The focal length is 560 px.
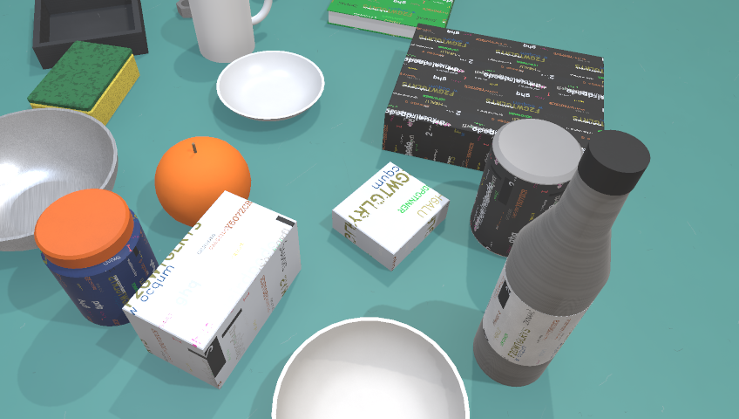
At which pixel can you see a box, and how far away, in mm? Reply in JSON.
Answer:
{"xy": [389, 215], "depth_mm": 508}

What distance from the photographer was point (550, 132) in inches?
18.30

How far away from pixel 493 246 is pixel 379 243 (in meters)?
0.106

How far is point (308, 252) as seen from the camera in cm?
51.2

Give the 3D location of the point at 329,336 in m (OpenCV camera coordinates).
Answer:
(-0.030, 0.096, 0.424)

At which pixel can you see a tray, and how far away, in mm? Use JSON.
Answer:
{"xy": [85, 24], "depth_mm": 712}

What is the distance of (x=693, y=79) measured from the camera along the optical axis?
698 mm

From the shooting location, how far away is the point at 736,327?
48.2 cm

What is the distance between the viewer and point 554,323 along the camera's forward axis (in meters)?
0.359

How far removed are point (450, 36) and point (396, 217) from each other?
257 millimetres

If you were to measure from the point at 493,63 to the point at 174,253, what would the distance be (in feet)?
1.291

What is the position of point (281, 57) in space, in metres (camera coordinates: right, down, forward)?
(-0.104, -0.178, 0.659)

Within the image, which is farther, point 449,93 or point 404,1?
point 404,1

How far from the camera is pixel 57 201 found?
16.18 inches

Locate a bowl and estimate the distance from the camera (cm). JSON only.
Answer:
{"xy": [270, 85], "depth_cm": 65.0}

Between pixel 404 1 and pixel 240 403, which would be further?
pixel 404 1

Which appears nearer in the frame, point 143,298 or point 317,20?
point 143,298

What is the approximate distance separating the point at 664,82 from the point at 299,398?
581 mm

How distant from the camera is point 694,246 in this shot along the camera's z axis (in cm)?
53.5

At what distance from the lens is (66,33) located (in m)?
0.698
